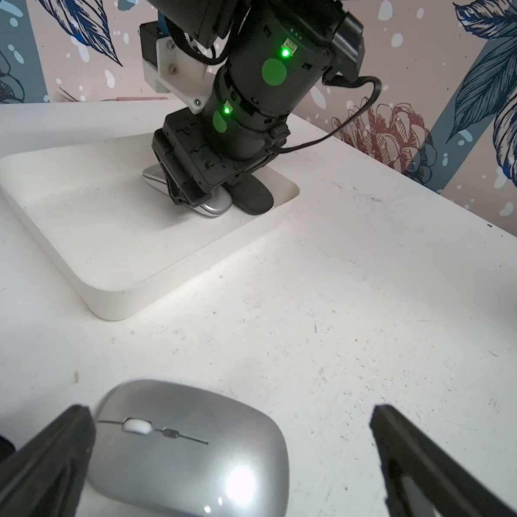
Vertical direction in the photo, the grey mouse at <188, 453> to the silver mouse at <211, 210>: up.
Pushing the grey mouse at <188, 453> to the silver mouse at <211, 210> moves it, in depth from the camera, farther
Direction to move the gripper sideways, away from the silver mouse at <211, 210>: right.
